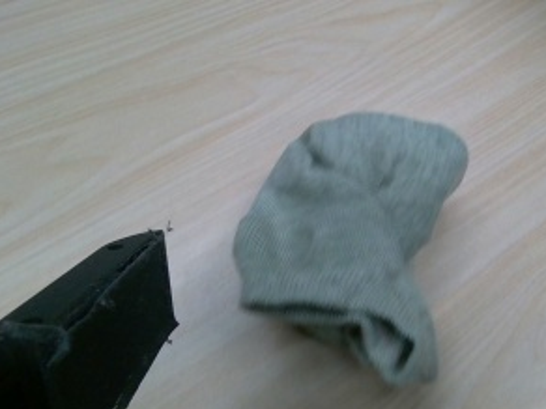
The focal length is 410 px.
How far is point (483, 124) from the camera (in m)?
0.194
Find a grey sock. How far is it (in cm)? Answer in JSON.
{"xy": [335, 228], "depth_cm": 12.0}
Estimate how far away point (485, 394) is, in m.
0.138
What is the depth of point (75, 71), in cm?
20.1
